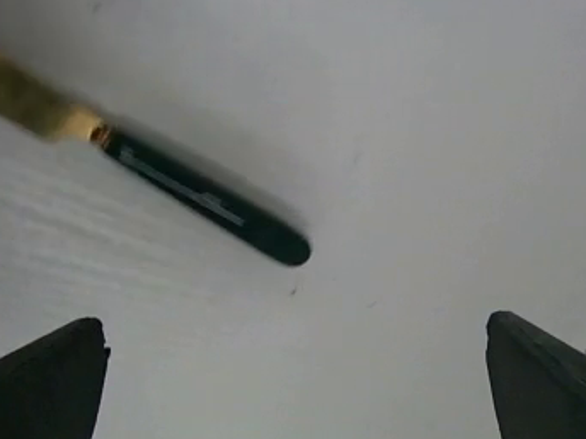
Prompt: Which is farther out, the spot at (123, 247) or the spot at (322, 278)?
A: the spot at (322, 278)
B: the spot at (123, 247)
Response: A

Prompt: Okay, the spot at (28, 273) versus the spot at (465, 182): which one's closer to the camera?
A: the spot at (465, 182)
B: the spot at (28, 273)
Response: B

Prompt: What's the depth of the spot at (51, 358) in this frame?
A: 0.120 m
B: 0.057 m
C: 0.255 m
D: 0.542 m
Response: A

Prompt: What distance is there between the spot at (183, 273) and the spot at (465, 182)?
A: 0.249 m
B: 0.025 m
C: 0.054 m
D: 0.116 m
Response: D

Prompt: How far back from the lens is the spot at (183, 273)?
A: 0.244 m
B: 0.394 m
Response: A

